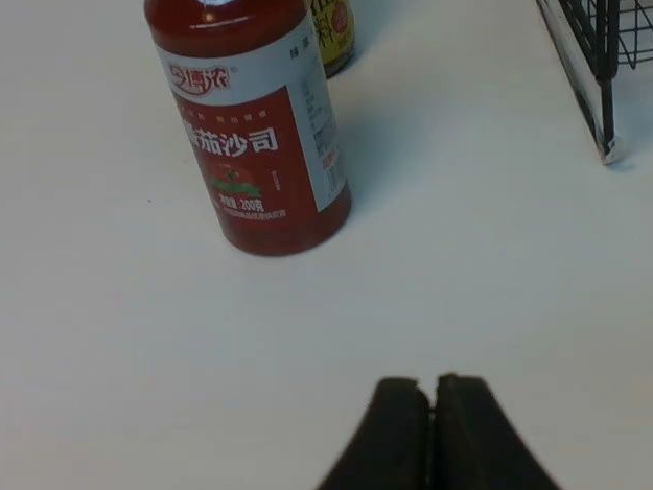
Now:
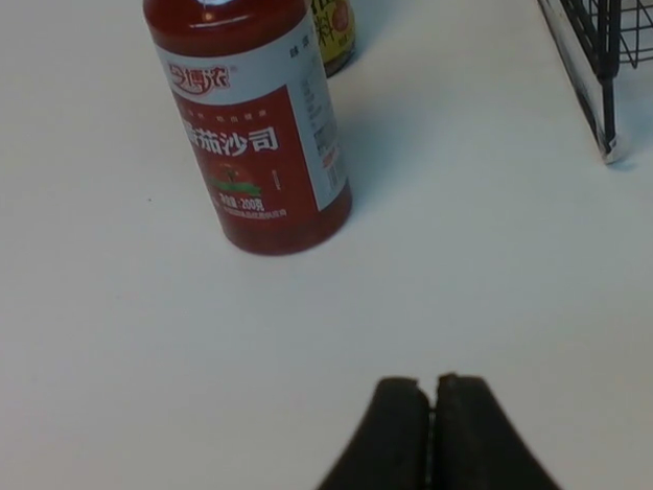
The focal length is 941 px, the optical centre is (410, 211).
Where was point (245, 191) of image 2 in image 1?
[244, 192]
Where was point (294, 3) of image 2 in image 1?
[293, 4]
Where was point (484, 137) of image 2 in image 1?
[483, 138]
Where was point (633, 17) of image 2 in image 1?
[632, 18]
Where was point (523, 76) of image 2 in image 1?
[523, 77]
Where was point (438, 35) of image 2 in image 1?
[437, 36]
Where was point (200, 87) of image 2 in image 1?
[200, 87]
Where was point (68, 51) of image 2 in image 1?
[68, 53]
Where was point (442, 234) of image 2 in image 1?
[442, 235]
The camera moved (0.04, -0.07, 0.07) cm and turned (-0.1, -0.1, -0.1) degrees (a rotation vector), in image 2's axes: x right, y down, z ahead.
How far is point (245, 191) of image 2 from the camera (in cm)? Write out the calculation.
Match in image 1: (244, 192)
Lens distortion: small
Corrected for the turn = (244, 192) rotated by (0.1, 0.1, 0.1) degrees = (246, 190)
Parallax in x = 246 − 245 = 1 px, too small to triangulate
Depth ≈ 34.2 cm
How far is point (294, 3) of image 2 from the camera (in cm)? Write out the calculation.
Match in image 1: (293, 4)
Lens distortion: small
Corrected for the turn = (293, 4) rotated by (0.1, 0.1, 0.1) degrees = (295, 2)
Parallax in x = 295 − 294 = 1 px, too small to triangulate
Depth ≈ 30.5 cm
